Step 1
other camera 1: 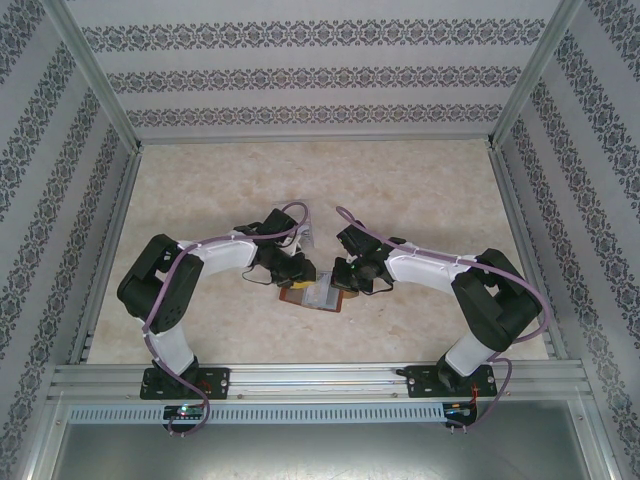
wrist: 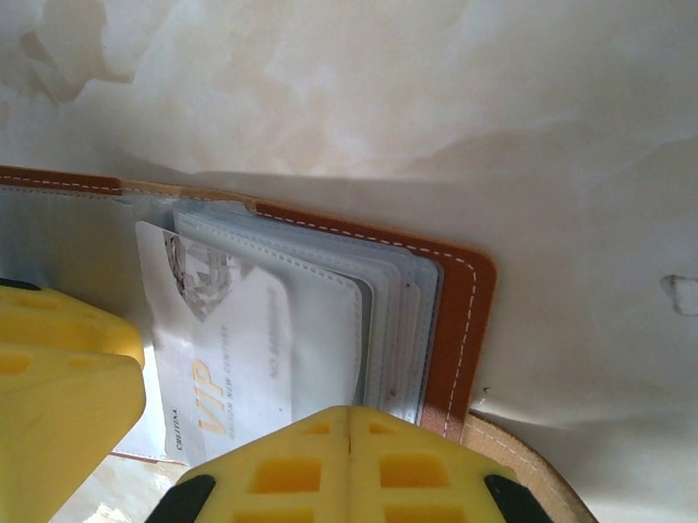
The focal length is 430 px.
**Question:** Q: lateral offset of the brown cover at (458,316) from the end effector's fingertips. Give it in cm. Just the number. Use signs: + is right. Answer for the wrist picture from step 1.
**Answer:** 2.2

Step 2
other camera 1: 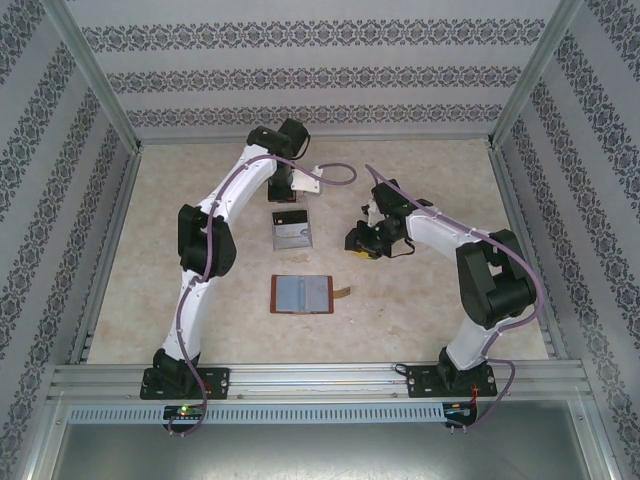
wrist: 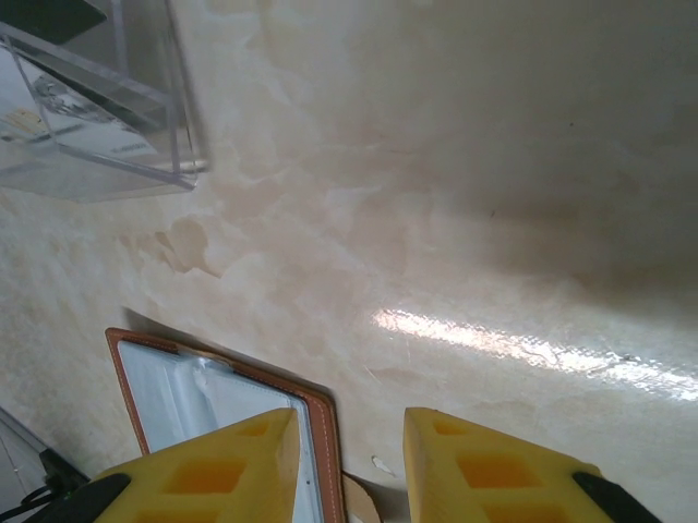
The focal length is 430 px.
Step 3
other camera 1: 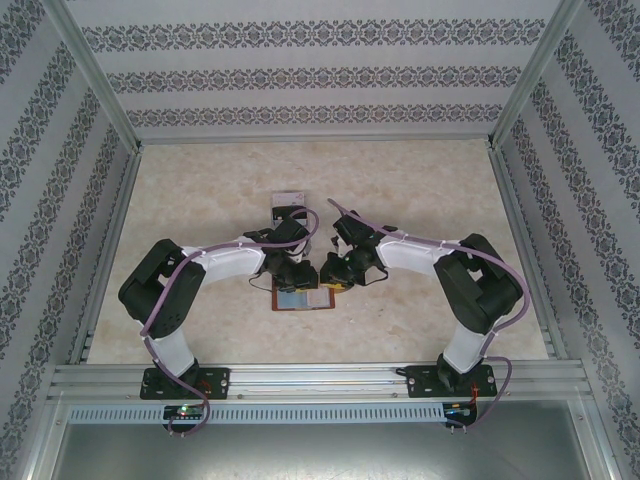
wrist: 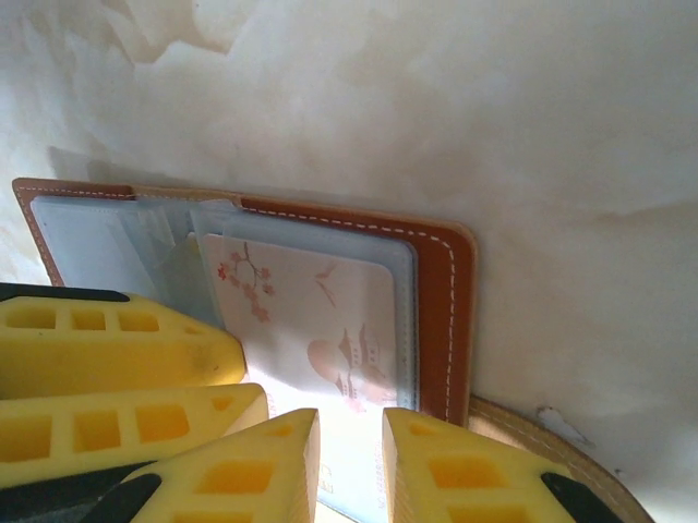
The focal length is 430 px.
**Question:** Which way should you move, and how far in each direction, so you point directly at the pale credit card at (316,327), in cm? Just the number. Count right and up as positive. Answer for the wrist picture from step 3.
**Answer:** -0.8, 1.4

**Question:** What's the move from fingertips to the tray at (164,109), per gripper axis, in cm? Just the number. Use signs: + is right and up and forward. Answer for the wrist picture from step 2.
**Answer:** -7.1, 5.6, 10.4

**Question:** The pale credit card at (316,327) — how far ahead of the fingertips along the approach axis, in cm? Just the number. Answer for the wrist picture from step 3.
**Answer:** 1.9

